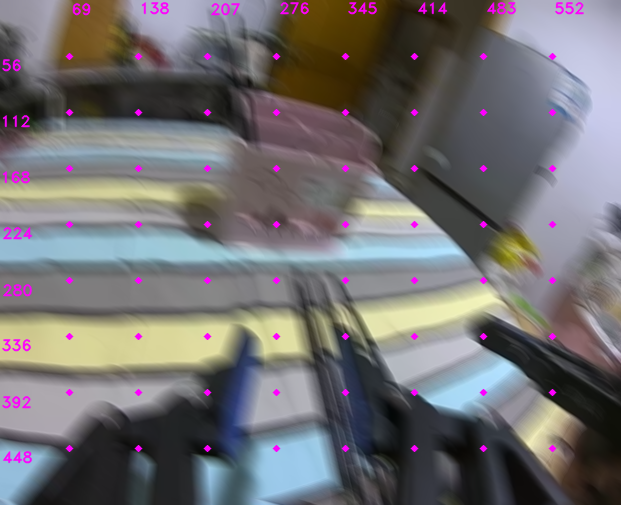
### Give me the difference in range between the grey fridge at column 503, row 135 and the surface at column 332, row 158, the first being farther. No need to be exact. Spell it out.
Sixty-six centimetres.

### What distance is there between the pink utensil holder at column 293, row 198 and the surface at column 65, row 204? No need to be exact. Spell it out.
Twenty-six centimetres.

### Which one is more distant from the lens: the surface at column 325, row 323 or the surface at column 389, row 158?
The surface at column 389, row 158.

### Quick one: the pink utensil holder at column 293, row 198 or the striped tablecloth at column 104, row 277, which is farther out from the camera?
The pink utensil holder.

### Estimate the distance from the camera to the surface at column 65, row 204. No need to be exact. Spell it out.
Twenty-five centimetres.

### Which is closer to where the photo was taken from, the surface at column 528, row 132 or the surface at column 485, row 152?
The surface at column 528, row 132.

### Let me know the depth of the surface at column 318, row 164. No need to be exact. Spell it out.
Twenty-seven centimetres.

